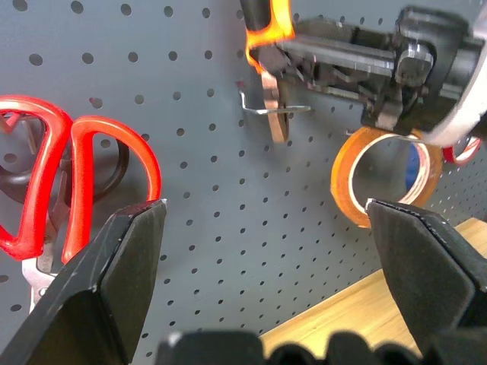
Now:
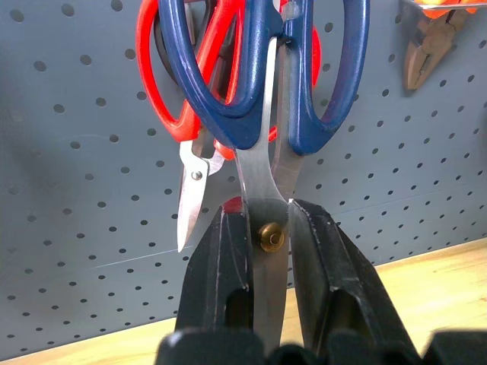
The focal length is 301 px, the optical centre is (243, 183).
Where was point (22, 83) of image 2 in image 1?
out of view
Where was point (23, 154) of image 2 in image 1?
out of view
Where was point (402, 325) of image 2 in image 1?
on the gripper
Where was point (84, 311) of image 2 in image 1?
out of view
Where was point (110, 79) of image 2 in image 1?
out of view
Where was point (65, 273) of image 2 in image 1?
out of view
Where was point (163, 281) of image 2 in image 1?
out of view
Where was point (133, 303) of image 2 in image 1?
out of view
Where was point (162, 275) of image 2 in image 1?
out of view
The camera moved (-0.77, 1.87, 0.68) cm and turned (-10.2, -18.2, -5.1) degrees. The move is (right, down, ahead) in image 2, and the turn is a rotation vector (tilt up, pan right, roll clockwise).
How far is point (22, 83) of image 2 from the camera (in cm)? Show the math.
In image 1: out of view, so can't triangulate
Depth by eye ≈ 18.6 cm
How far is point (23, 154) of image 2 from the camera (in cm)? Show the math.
In image 1: out of view, so can't triangulate
Depth by eye ≈ 20.8 cm
